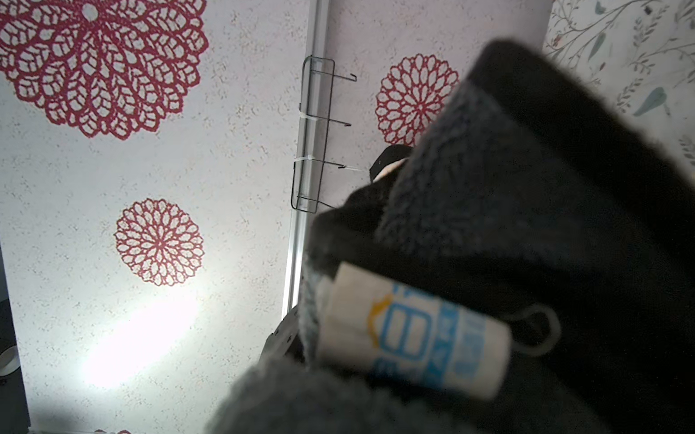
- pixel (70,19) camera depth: 53.2 centimeters
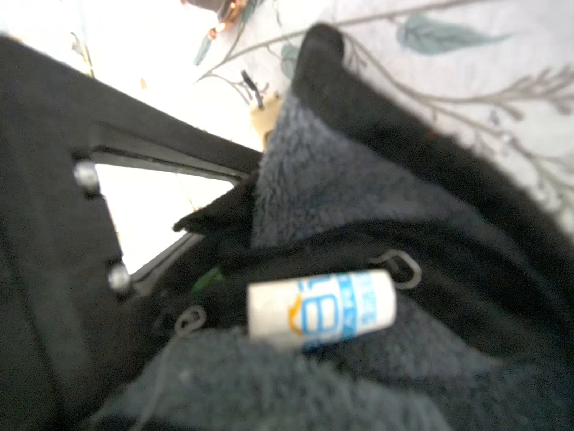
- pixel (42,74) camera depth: 4.5 centimeters
